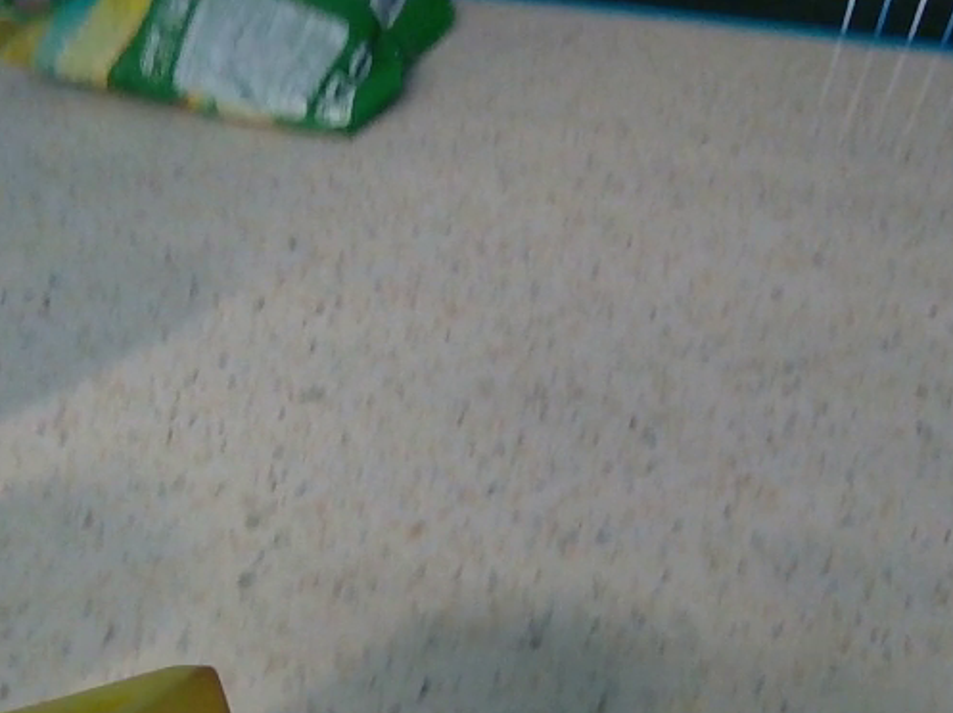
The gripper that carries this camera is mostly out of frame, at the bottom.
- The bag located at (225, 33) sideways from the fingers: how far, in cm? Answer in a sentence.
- To line the gripper up with the bag located at (225, 33), it needs to move 16 cm to the left.
